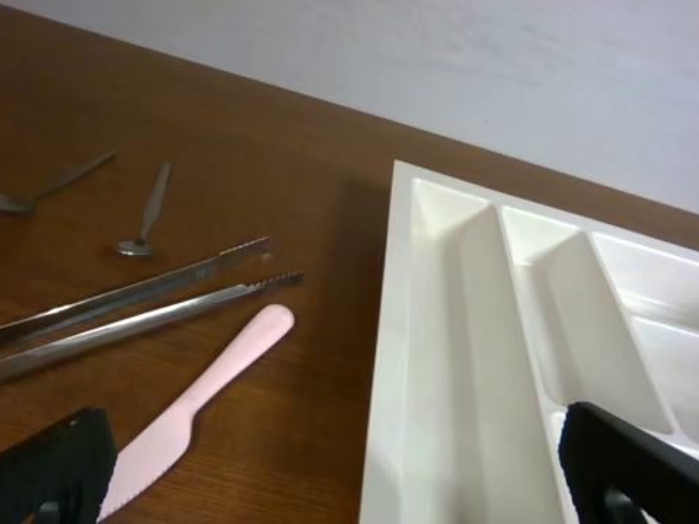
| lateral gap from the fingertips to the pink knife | 89 mm left |
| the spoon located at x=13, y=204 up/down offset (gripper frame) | 34 mm down |
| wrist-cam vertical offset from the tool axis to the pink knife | 107 mm down |
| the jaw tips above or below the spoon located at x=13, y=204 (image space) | below |
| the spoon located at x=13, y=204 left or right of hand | left |
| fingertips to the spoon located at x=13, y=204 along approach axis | 238 mm |
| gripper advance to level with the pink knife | 88 mm |
